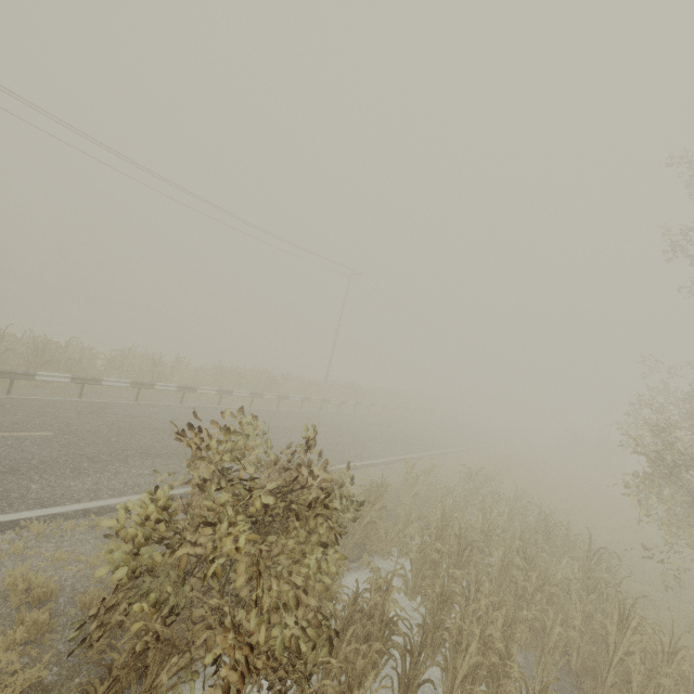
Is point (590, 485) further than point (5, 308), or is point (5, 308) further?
point (5, 308)

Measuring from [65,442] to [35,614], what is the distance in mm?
5827

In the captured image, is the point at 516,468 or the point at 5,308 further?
the point at 5,308

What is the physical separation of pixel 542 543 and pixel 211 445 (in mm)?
9334

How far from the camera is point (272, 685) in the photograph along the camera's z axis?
455cm

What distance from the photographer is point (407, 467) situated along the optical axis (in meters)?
12.5

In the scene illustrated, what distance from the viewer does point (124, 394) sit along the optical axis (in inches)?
613

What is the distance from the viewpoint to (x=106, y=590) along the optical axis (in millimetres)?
5539

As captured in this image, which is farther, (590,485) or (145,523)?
(590,485)

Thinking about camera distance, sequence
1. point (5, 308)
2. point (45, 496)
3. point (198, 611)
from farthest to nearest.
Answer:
point (5, 308)
point (45, 496)
point (198, 611)

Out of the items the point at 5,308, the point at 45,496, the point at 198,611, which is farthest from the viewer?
the point at 5,308

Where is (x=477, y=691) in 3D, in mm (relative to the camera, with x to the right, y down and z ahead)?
(1733, 4566, 4602)

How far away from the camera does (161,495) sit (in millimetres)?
3998

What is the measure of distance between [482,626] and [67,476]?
8908 mm

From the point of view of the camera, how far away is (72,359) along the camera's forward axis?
1438 centimetres

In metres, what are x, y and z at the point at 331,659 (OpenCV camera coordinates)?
(-0.18, 3.65, 4.05)

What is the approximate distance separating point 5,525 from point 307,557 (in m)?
5.78

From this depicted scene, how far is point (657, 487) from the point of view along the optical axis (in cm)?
960

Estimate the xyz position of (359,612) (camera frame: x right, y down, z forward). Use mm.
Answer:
(215, 4569, 5980)

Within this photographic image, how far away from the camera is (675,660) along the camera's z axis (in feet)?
20.2

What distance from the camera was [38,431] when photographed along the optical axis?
30.8 feet
